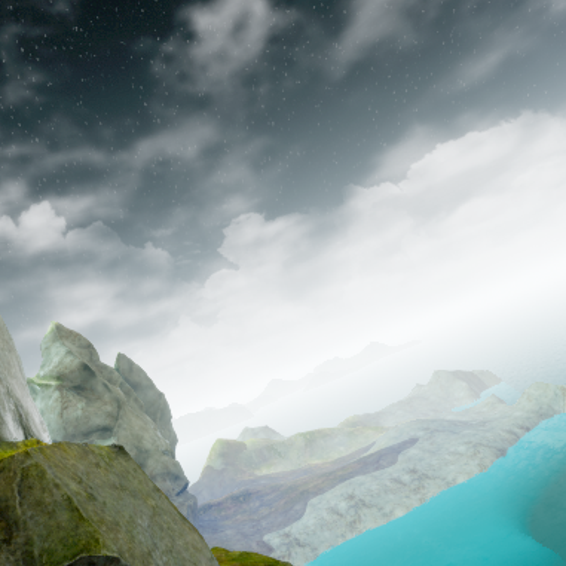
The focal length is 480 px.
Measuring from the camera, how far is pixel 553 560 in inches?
1471

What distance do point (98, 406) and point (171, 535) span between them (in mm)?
50800

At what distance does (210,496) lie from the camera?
71.0 meters

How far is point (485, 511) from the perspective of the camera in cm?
4425

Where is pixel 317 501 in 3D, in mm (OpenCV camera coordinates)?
(3521, 23331, 51715)

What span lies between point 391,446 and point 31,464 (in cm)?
5969

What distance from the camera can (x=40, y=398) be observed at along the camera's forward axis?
2187 inches

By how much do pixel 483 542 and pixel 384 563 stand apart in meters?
8.63

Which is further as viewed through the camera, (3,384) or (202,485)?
(202,485)

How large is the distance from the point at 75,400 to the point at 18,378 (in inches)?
1788

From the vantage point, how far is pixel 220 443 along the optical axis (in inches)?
3158

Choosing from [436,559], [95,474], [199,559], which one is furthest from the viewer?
[436,559]

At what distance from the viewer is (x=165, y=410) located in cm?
6905

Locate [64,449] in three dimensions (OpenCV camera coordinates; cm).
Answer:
(-398, 303, 858)

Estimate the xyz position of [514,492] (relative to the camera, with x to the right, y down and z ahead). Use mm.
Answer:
(22855, 20782, 48831)

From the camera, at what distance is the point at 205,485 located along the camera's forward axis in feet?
240

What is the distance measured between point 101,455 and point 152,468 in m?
47.1

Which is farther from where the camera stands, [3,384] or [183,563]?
[3,384]

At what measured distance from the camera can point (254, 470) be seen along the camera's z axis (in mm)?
75484

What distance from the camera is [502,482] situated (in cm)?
4943

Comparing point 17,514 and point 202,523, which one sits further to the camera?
point 202,523

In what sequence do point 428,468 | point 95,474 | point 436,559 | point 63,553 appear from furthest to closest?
1. point 428,468
2. point 436,559
3. point 95,474
4. point 63,553

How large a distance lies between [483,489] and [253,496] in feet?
90.4
